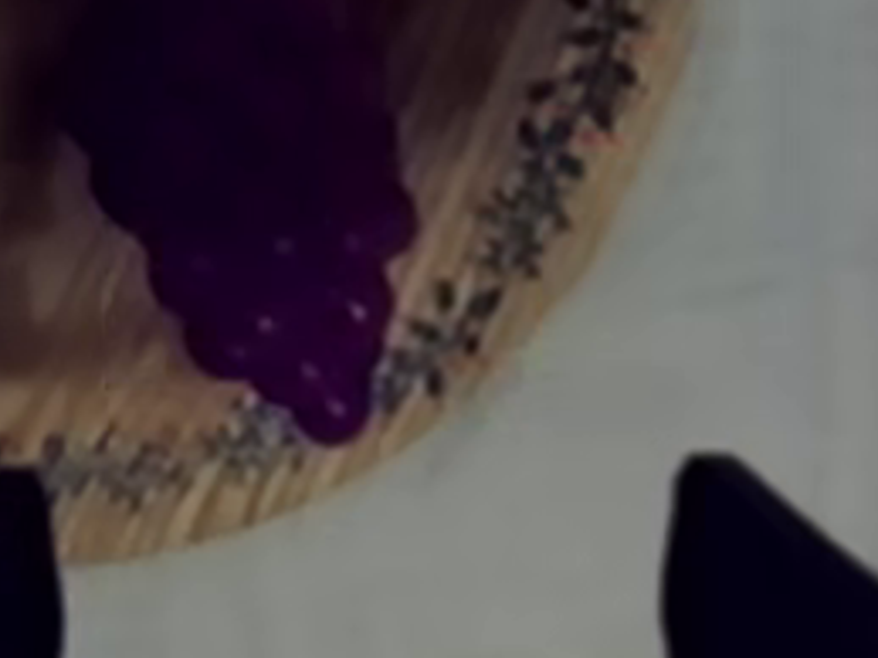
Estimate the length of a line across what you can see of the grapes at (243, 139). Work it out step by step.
Actual size ≈ 5.7 cm
Opposite edges: (108, 216), (374, 66)
Size in the image = √((374 - 108)² + (216 - 66)²) = 305 px
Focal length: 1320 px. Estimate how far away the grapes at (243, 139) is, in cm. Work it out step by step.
Distance = focal length · actual size / size in the image = 1320 · 5.7 / 305 = 24.7 cm
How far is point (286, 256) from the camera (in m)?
0.246
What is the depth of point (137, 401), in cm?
28.5
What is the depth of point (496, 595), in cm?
33.1
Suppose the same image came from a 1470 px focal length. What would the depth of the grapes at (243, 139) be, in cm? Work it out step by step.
Distance = focal length · actual size / size in the image = 1470 · 5.7 / 305 = 27.5 cm
